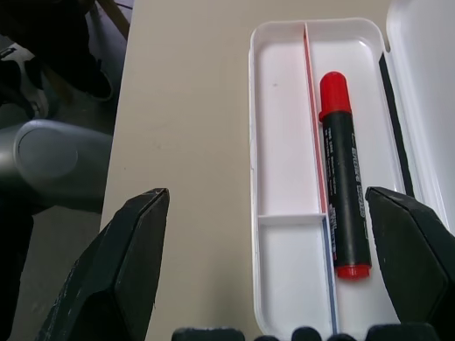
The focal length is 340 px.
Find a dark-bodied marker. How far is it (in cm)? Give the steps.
Position in the image: (345, 192)
Endpoints: (326, 177), (359, 174)
Size in pixels = sqrt((359 - 326)**2 + (177 - 174)**2) = 33 px
Real size ~ 1.7 cm
Depth = focal length * real size / size in pixels = 340 * 1.7 / 33 = 17.5 cm
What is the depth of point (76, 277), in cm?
7.8
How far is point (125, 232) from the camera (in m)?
0.09
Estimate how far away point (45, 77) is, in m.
1.11
